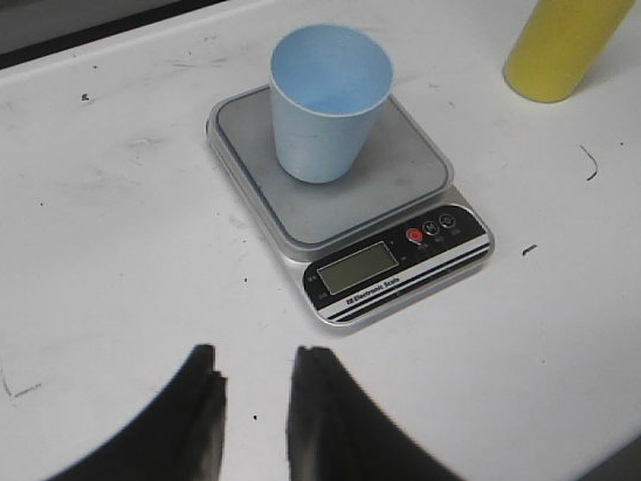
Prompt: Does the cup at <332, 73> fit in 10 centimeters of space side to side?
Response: Yes.

